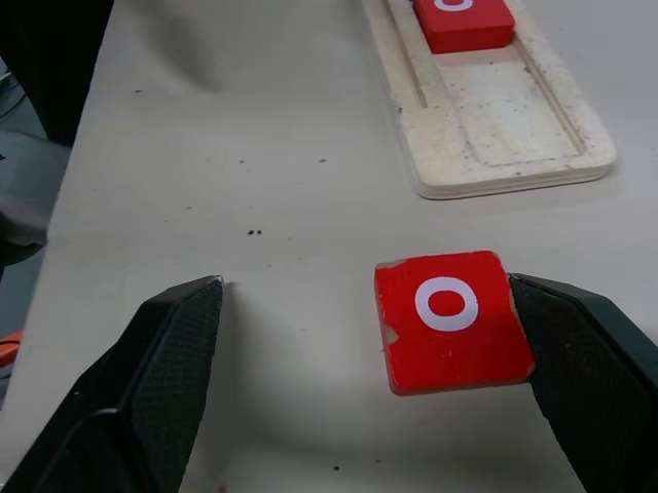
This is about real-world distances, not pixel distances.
- How far apart, point to point, are pixel (x=243, y=253) and pixel (x=301, y=211)?
- 0.8 inches
- Estimate the camera's range to pixel (x=104, y=243).
(A) 4.4 inches (B) 40.2 inches (C) 9.3 inches (D) 19.3 inches
- (A)
- What is the direct line distance between pixel (x=106, y=146) and pixel (x=444, y=224)?
(A) 7.1 inches (B) 4.3 inches
- (B)
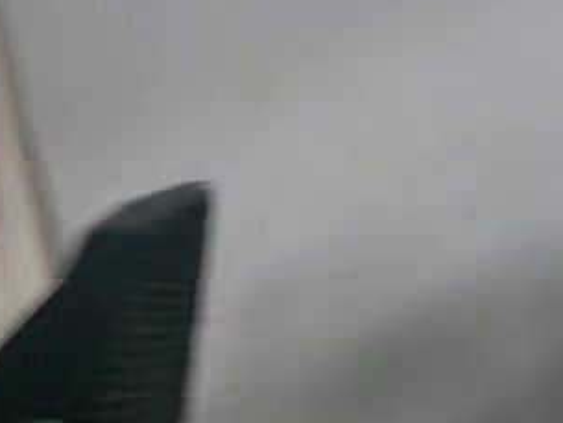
- How far apart, point to point, are pixel (x=8, y=231) and pixel (x=34, y=54)?
(A) 1.0 inches (B) 2.1 inches
- (B)
- Estimate the camera's range to pixel (x=34, y=54).
(A) 7.6 inches (B) 14.3 inches
- (A)
- What is the direct line distance between pixel (x=120, y=229) and pixel (x=17, y=108)?
(A) 2.8 inches (B) 4.6 inches
- (B)
